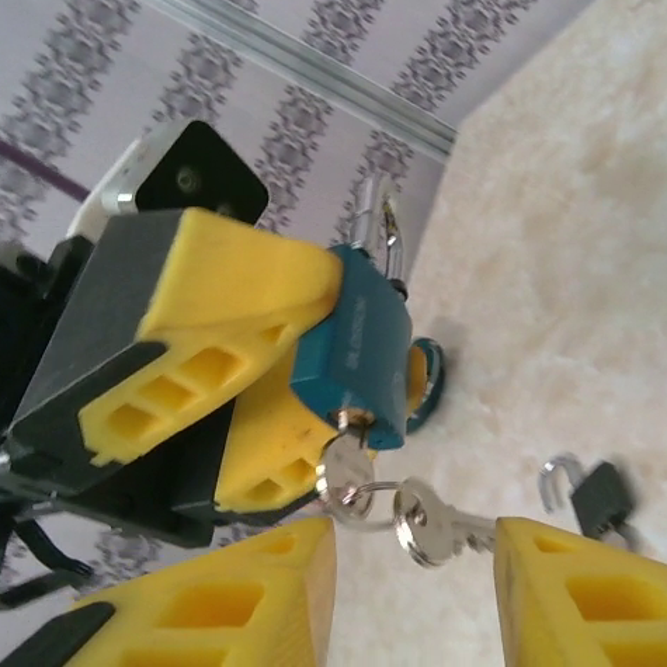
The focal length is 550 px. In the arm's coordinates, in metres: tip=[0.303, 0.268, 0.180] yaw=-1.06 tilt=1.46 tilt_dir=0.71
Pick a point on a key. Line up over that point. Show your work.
Key: pixel (347, 437)
Going straight down, the gripper lands: right of the picture
Offset right in the picture ≈ -0.012 m
Offset up in the picture ≈ 0.028 m
Picture right, in the arm's axes = (cos(yaw), sin(yaw)) = (cos(-1.06), sin(-1.06)) = (0.489, -0.872)
Picture up, in the arm's axes = (-sin(yaw), cos(yaw)) = (0.872, 0.489)
Move = offset right × picture right + offset up × picture up = -0.012 × (0.489, -0.872) + 0.028 × (0.872, 0.489) = (0.019, 0.024) m
Target = tip + move = (0.303, 0.268) + (0.019, 0.024) = (0.322, 0.292) m
Distance to move = √(0.019² + 0.024²) = 0.031 m
Already lined up (within 0.02 m)? 0.031 ≥ 0.02, so no
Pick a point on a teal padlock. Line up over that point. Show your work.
Teal padlock: pixel (362, 346)
Going straight down, the gripper lands: right of the picture
Offset right in the picture ≈ 0.005 m, after correcting for the viewing angle (in raw pixels, the point is left of the landing spot)
Offset up in the picture ≈ 0.039 m
Picture right, in the arm's axes = (cos(yaw), sin(yaw)) = (cos(-1.06), sin(-1.06)) = (0.489, -0.872)
Picture up, in the arm's axes = (-sin(yaw), cos(yaw)) = (0.872, 0.489)
Move = offset right × picture right + offset up × picture up = 0.005 × (0.489, -0.872) + 0.039 × (0.872, 0.489) = (0.036, 0.015) m
Target = tip + move = (0.303, 0.268) + (0.036, 0.015) = (0.339, 0.283) m
Distance to move = √(0.036² + 0.015²) = 0.039 m
Already lined up (within 0.02 m)? 0.039 ≥ 0.02, so no
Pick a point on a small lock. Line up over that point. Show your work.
Small lock: pixel (607, 496)
Going straight down, the gripper lands: right of the picture
Offset right in the picture ≈ -0.082 m
Offset up in the picture ≈ 0.110 m
Picture right, in the arm's axes = (cos(yaw), sin(yaw)) = (cos(-1.06), sin(-1.06)) = (0.489, -0.872)
Picture up, in the arm's axes = (-sin(yaw), cos(yaw)) = (0.872, 0.489)
Move = offset right × picture right + offset up × picture up = -0.082 × (0.489, -0.872) + 0.110 × (0.872, 0.489) = (0.056, 0.125) m
Target = tip + move = (0.303, 0.268) + (0.056, 0.125) = (0.359, 0.393) m
Distance to move = √(0.056² + 0.125²) = 0.137 m
Already lined up (within 0.02 m)? 0.137 ≥ 0.02, so no
